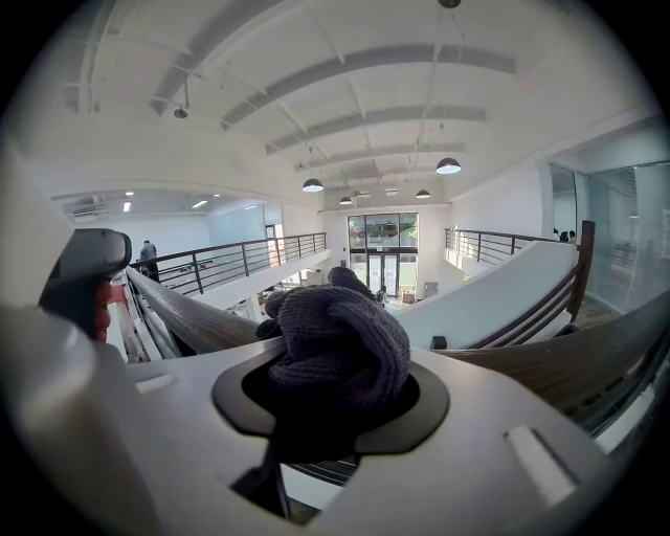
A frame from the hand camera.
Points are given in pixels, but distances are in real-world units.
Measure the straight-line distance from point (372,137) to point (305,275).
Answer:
Around 21.1 ft.
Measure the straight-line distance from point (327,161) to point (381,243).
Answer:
Around 12.5 ft.
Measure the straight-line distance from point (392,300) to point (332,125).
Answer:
Around 21.1 ft.
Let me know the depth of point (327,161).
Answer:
About 12.8 ft from the camera.
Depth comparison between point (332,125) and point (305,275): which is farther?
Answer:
Point (305,275) sits farther back.
